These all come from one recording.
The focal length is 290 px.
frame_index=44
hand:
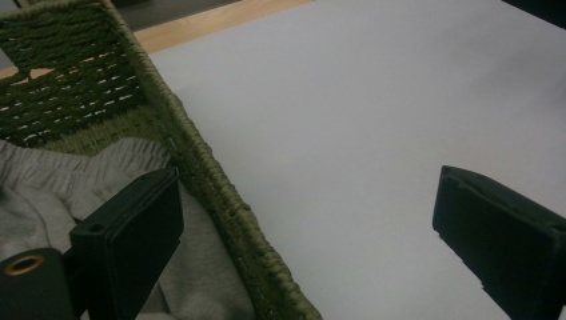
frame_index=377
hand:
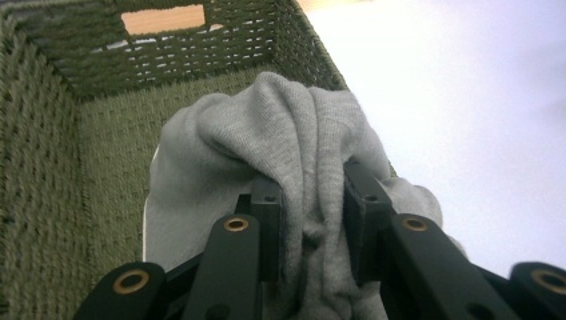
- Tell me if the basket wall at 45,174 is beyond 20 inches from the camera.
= no
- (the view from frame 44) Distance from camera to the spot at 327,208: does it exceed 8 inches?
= yes
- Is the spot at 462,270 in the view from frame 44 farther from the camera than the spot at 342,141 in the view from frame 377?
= yes
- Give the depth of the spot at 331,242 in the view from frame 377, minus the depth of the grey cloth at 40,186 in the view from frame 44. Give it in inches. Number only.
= -6.0
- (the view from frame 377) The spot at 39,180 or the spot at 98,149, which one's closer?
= spot at 39,180
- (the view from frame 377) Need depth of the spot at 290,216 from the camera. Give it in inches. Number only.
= 3.4
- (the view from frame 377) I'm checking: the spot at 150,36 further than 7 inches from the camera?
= yes
